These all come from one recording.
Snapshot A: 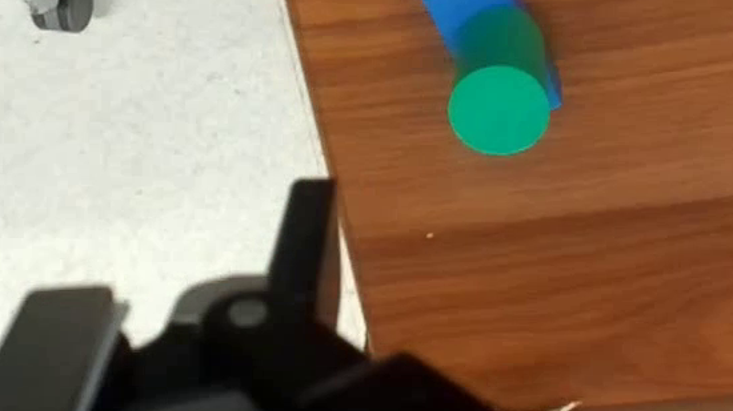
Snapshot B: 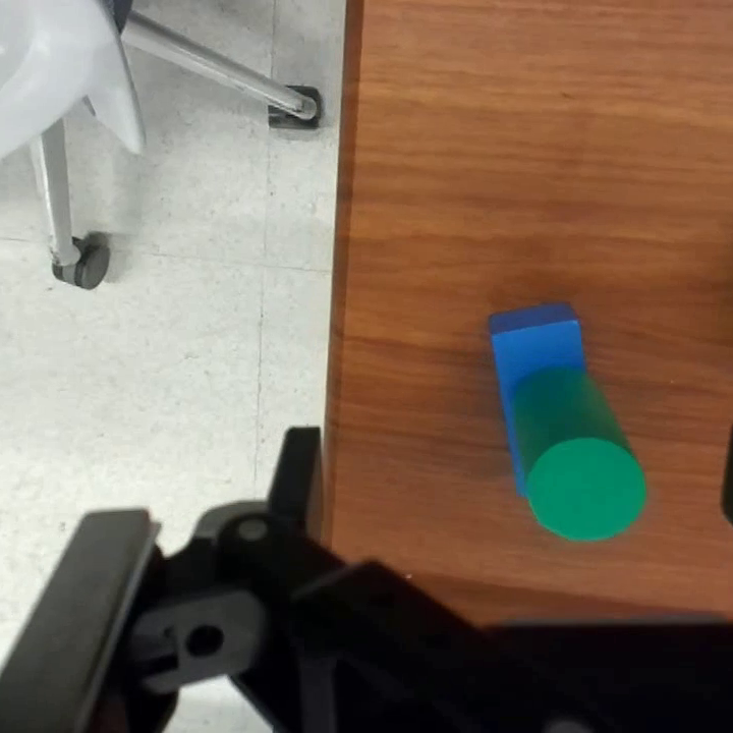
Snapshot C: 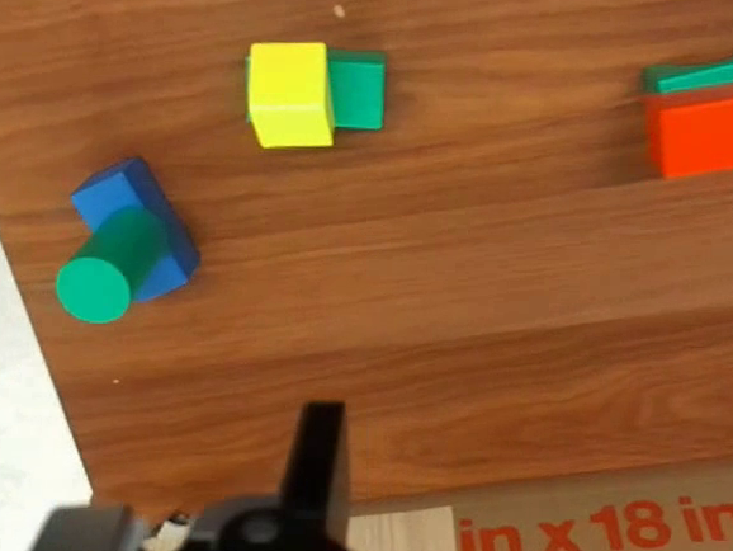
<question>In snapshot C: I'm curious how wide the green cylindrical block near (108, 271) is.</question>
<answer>About 2.8 cm.</answer>
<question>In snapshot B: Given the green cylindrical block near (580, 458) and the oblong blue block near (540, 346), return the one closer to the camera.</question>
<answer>The green cylindrical block, I think.</answer>
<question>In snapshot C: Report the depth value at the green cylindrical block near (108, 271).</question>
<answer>The depth is 36.6 cm.</answer>
